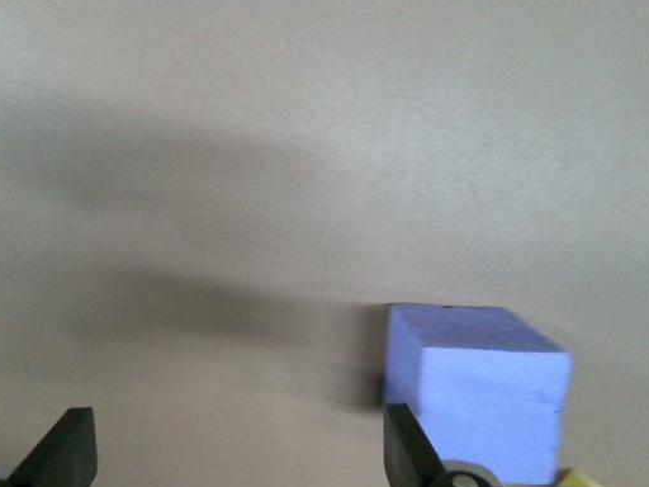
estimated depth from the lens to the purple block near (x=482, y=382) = 19 cm.
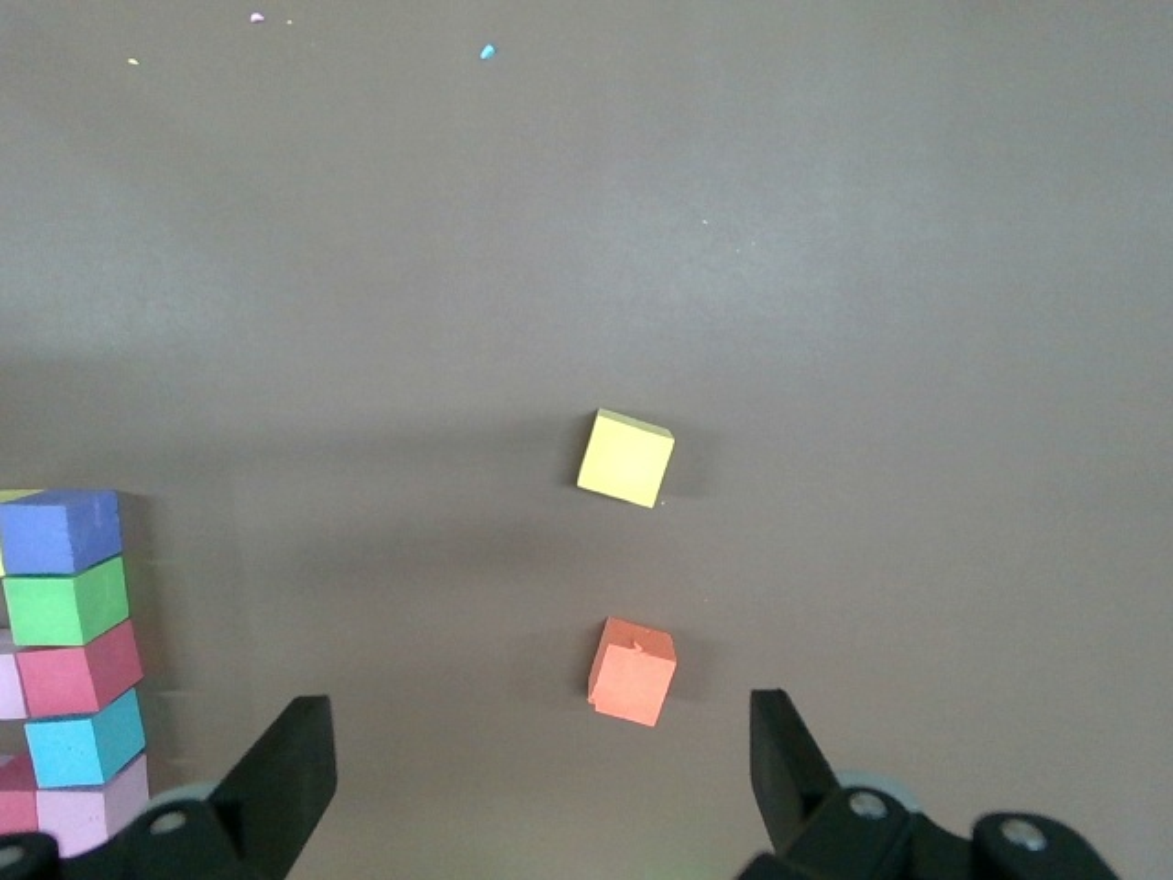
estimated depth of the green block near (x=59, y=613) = 58 cm.
